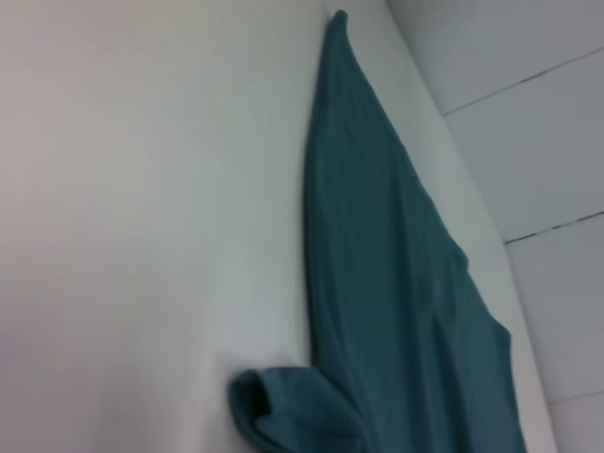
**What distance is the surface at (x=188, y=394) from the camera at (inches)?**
8.2

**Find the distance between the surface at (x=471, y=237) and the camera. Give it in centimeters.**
92.7

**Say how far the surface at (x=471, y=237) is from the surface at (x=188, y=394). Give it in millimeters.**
788

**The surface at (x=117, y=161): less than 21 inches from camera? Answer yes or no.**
yes

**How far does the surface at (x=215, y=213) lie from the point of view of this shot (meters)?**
0.265

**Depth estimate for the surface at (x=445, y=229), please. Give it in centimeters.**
73.2

